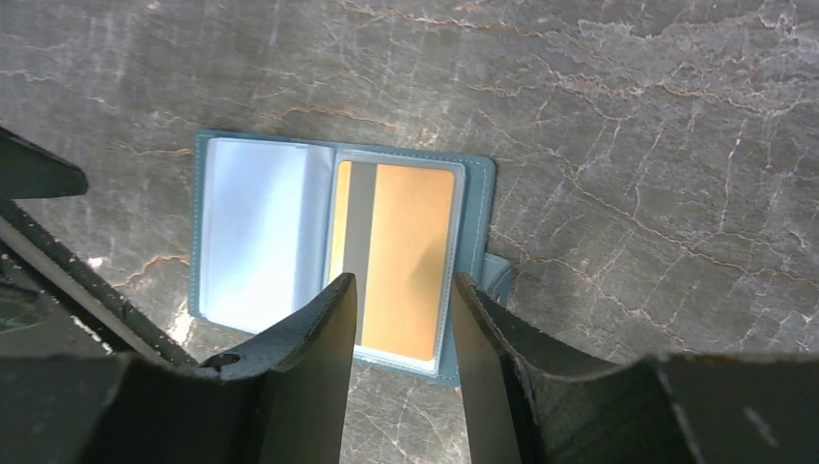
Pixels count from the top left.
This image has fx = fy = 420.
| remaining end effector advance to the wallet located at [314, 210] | 5.2 centimetres |
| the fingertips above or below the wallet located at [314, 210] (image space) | below |
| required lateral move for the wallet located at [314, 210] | left |
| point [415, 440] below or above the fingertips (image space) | below |
